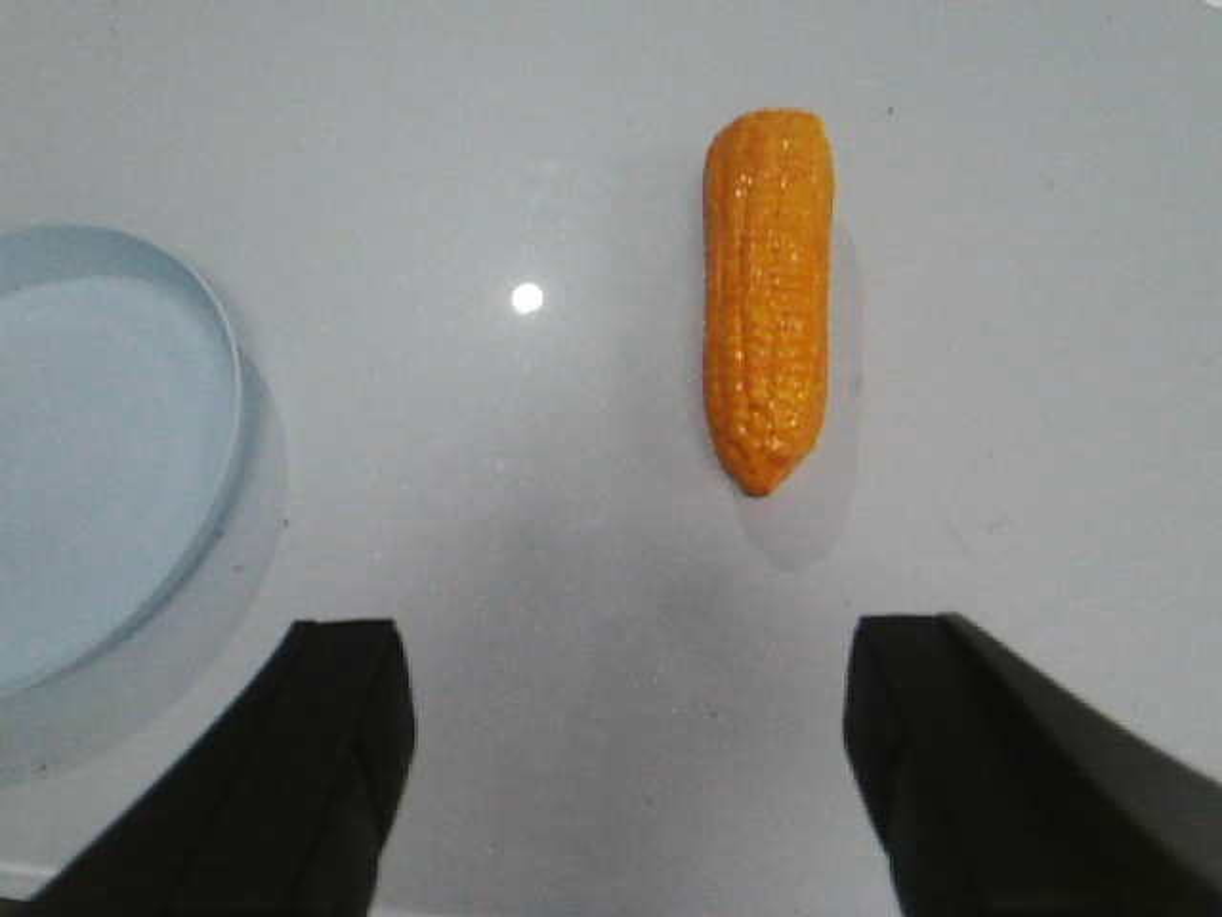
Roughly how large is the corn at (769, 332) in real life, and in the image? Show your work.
Real size ≈ 12.8 cm
Edges: (769, 109), (769, 491)
Apparent size = 491 − 109 = 382 px
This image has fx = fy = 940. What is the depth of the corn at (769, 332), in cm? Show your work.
Depth = focal length × real size ÷ apparent size = 940 × 12.8 ÷ 382 = 31.5 cm
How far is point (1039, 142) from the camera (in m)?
0.346
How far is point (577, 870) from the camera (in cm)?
27.3
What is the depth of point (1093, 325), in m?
0.316
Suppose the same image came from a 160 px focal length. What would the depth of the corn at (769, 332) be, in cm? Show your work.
Depth = focal length × real size ÷ apparent size = 160 × 12.8 ÷ 382 = 5.4 cm
